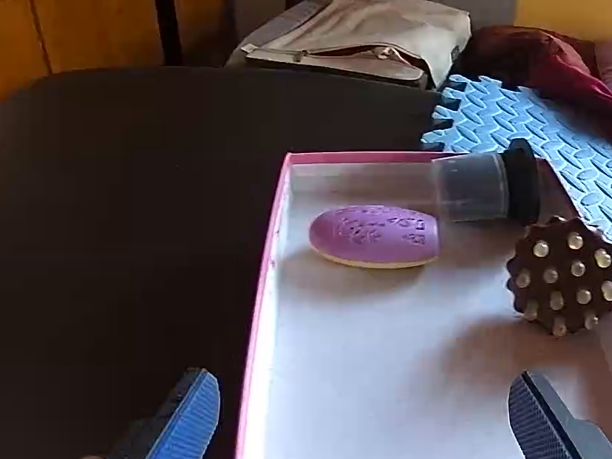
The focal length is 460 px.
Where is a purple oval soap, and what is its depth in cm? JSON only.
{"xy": [375, 235], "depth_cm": 25.1}
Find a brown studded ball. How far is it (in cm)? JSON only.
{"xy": [564, 277], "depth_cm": 21.4}
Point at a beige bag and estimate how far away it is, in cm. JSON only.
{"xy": [366, 45], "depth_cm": 57.4}
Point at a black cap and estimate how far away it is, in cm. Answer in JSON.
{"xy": [522, 182], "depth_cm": 26.3}
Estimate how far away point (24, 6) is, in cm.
58.8
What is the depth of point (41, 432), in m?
0.197
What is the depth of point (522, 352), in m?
0.227
